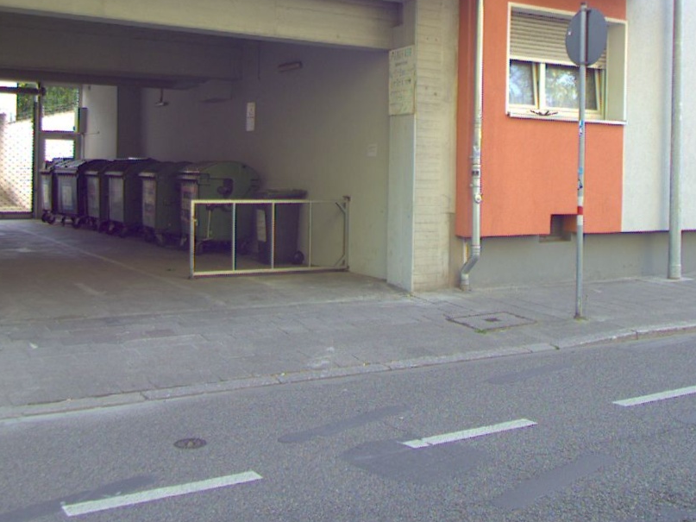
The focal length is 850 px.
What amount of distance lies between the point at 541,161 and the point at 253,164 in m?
4.98

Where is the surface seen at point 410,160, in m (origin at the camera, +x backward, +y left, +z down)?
(-9.99, -0.72, -1.14)

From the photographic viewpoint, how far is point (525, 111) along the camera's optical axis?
10.7 metres

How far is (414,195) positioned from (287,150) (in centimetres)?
345

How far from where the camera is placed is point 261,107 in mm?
13622

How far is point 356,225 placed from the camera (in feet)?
37.3

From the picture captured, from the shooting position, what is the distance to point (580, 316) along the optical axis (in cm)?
888

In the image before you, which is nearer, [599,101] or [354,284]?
[354,284]

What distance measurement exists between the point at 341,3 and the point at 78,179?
385 inches

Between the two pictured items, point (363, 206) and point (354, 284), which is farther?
point (363, 206)

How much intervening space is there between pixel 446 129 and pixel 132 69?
6404 mm

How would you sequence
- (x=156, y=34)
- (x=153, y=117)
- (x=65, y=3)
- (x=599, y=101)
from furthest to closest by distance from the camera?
(x=153, y=117) → (x=156, y=34) → (x=599, y=101) → (x=65, y=3)

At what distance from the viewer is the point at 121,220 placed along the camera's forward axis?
1596 cm

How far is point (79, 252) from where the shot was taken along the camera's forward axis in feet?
40.1

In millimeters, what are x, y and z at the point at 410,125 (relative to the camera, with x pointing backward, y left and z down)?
(-9956, -733, -1536)

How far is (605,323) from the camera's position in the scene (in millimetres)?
8677

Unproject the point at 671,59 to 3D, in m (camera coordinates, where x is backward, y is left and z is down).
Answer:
(-11.81, -4.52, -2.71)

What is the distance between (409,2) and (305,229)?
323 cm

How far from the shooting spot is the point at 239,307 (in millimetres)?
8624

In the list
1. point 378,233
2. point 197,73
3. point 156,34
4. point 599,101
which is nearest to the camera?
point 378,233

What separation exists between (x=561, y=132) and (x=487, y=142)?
1.28 metres

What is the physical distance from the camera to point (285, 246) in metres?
12.3
